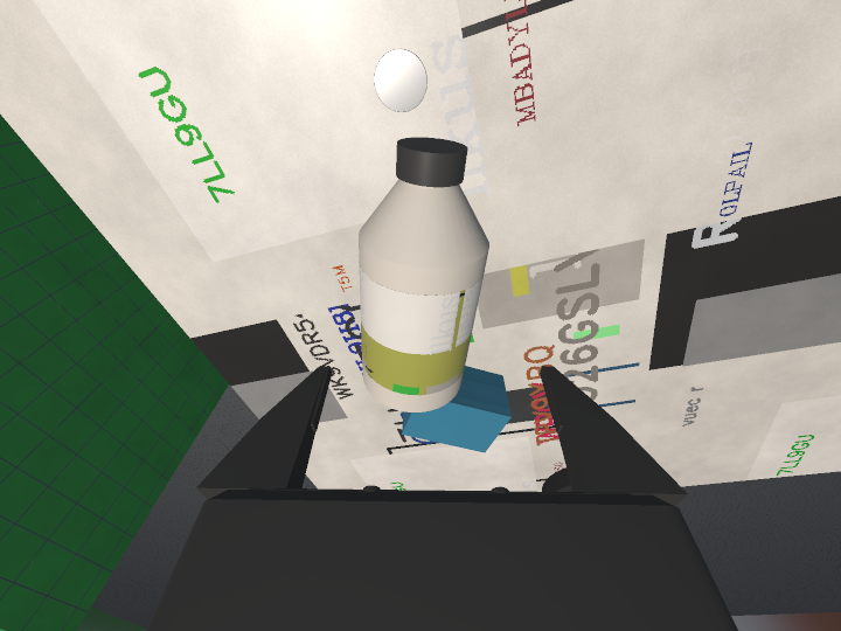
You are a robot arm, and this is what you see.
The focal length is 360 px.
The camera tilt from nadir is 36 deg.
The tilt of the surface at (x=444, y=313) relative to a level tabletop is 22 deg.
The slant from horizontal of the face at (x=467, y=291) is 45 deg.
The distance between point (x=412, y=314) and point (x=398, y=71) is 10.9 centimeters.
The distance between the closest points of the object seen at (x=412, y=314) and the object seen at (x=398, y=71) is 1.9 centimeters.
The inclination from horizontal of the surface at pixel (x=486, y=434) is 0 deg.
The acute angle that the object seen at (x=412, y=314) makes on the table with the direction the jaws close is 84 deg.
